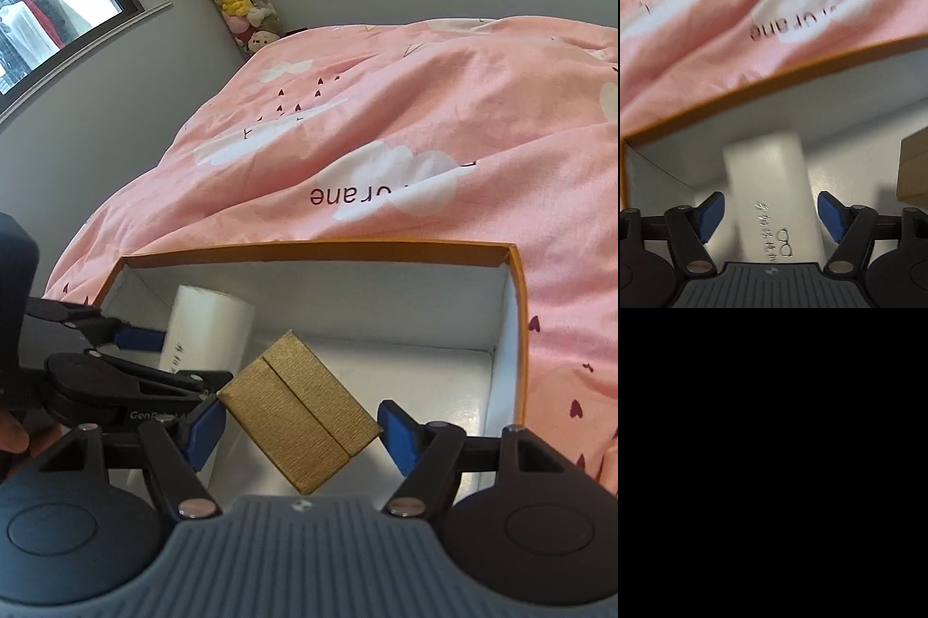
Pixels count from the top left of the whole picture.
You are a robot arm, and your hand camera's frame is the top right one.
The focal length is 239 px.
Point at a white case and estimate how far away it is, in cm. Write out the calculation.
Pixel: (770, 182)
Opposite edges: (734, 208), (812, 197)
Apparent size = sqrt((812 - 734)**2 + (208 - 197)**2) = 79 px
Physical size ~ 5.3 cm
Distance = focal length * physical size / apparent size = 239 * 5.3 / 79 = 16.0 cm
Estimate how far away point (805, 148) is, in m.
0.20
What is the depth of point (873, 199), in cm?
17.4
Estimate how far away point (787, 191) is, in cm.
15.7
